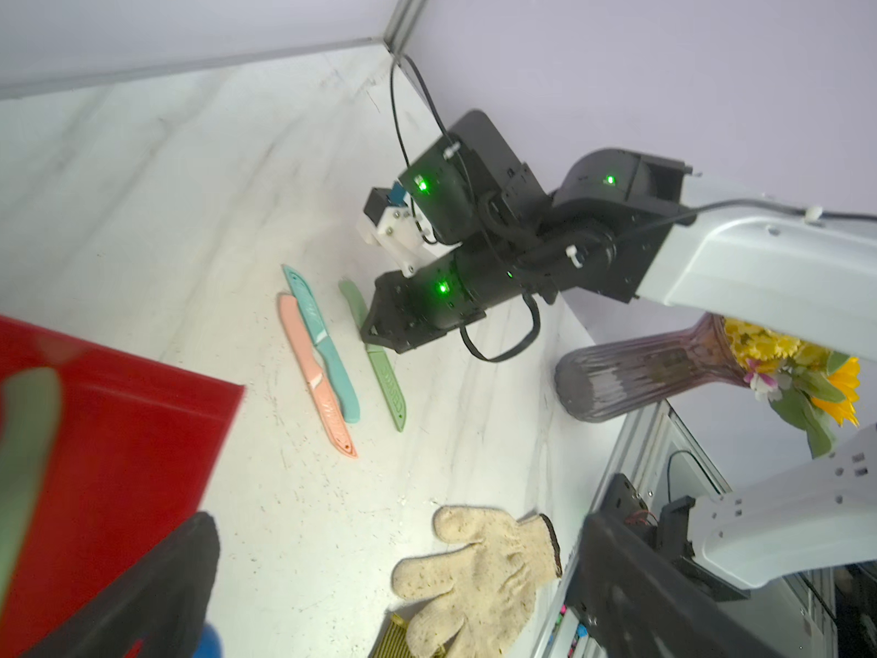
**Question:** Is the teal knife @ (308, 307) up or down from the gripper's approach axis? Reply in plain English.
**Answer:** To aim directly at the teal knife @ (308, 307), the end effector must shift, in its own frame, down.

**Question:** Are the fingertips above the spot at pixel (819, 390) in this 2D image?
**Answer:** No.

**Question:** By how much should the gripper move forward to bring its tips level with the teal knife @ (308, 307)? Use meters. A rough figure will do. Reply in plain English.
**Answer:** Depth-wise, along the approach, the teal knife @ (308, 307) lies in front of the fingers by 0.30 meters.

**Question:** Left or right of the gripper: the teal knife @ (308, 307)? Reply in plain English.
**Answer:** For alignment with the teal knife @ (308, 307), the direction of travel is left.

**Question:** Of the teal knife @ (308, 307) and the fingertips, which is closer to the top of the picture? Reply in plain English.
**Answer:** The teal knife @ (308, 307) is nearer the top of the picture than the fingertips.

